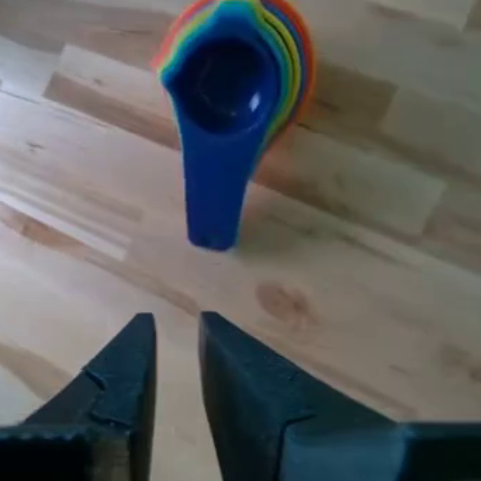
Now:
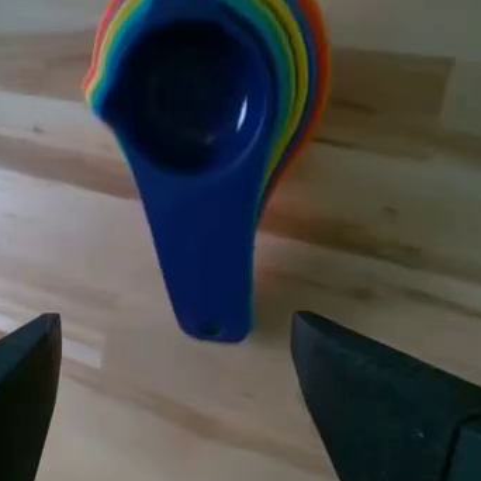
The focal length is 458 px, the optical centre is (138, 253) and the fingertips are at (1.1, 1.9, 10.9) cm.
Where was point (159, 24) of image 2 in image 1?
[218, 38]
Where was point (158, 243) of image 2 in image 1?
[187, 178]
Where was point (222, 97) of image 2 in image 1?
[245, 89]
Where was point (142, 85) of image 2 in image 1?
[197, 73]
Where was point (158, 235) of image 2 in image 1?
[188, 172]
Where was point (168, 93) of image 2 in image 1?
[211, 81]
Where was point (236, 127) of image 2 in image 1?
[251, 110]
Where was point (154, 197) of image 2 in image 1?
[190, 146]
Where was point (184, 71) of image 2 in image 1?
[224, 69]
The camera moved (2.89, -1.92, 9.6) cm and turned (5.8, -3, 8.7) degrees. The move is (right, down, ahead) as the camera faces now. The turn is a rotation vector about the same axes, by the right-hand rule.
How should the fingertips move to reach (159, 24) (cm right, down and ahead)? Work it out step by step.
Same point in image 1: (218, 38)
Lens distortion: small
With the camera's turn undone = (218, 38) rotated by (-5.8, 3, -8.7) degrees = (210, 80)
Parallax in y = 80 − 24 = 56 px
Pixels from centre = 80 − 253 = -173 px
Depth = (focal length × move down − pixels from centre × move ahead) / parallax = (458 × (-1.92) − (-173) × 9.6) / 56 = (-879.36 − (-1660.8)) / 56 = 781.44 / 56 = 14.0 cm
Right of the camera = (x − centre x) × depth / focal length = (159 − 138) × 14.0 / 458 = 0.6 cm
Down from the camera = (y − centre y) × depth / focal length = (24 − 253) × 14.0 / 458 = -7.0 cm
From the fingertips = (right, down, depth) − fingertips = (0.6, -7.0, 14.0) − (1.1, 1.9, 10.9) = (-0.5, -8.9, 3.1) cm
Between the fingers? no
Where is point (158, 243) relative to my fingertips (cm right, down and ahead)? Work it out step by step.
Same point in image 1: (187, 178)
Lens distortion: small
With the camera's turn undone = (187, 178) rotated by (-5.8, 3, -8.7) degrees = (202, 216)
Parallax in x = 202 − 158 = 44 px
Pixels from centre = 202 − 138 = 64 px
Depth = (focal length × move right − pixels from centre × move ahead) / parallax = (458 × 2.89 − 64 × 9.6) / 44 = (1323.62 − 614.4) / 44 = 709.22 / 44 = 16.1 cm
Right of the camera = (x − centre x) × depth / focal length = (158 − 138) × 16.1 / 458 = 0.7 cm
Down from the camera = (y − centre y) × depth / focal length = (243 − 253) × 16.1 / 458 = -0.4 cm
From the fingertips = (right, down, depth) − fingertips = (0.7, -0.4, 16.1) − (1.1, 1.9, 10.9) = (-0.4, -2.3, 5.2) cm
Between the fingers? no
